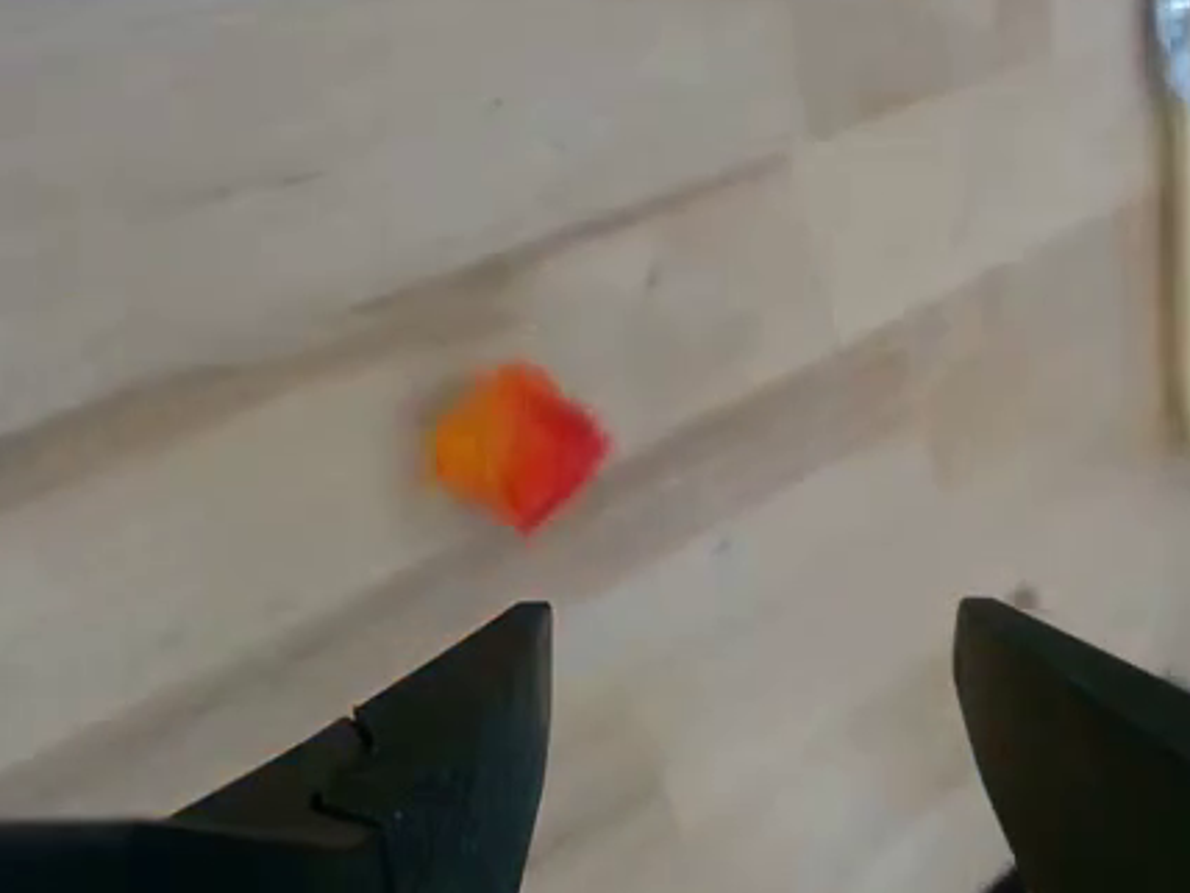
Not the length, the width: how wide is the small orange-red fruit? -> Something like 2.6 centimeters.
